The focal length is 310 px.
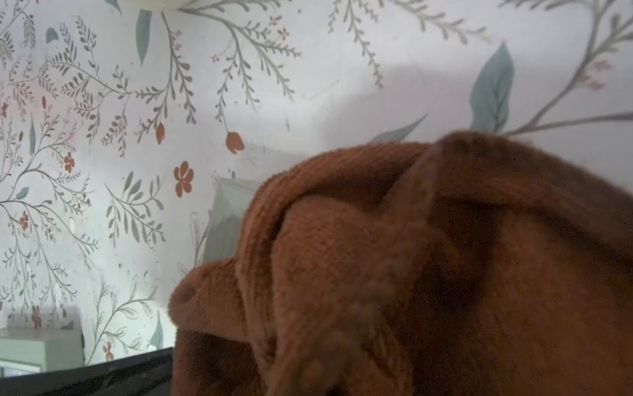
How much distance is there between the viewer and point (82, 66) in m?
0.217

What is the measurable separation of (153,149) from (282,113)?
0.090m

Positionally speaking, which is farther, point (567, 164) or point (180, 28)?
point (180, 28)

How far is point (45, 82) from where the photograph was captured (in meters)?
0.248

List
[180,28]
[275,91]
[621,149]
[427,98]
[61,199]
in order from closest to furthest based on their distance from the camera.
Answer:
[621,149]
[427,98]
[275,91]
[180,28]
[61,199]

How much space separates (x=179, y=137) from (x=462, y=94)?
136 mm

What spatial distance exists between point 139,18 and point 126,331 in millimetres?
174

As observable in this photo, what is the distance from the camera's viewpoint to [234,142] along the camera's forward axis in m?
0.144

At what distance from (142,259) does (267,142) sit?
0.350 ft

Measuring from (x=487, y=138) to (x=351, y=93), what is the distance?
0.051 metres

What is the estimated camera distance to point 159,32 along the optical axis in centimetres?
17.3

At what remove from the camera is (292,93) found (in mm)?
127

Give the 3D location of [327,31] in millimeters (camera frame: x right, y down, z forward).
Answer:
(4, -60, 119)

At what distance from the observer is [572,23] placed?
0.082 meters

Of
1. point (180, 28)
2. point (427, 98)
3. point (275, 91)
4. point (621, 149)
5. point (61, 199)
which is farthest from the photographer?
point (61, 199)

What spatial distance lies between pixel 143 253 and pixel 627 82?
8.41 inches

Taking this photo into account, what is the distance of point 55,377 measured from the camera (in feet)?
0.316

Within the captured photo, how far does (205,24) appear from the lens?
0.505ft

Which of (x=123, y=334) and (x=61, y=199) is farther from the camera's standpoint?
(x=61, y=199)

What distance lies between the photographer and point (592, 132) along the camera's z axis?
0.079m

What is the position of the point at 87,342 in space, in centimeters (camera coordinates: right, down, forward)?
(-15.6, 9.2, 21.0)

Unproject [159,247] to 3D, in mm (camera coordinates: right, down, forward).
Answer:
(-87, 26, 172)
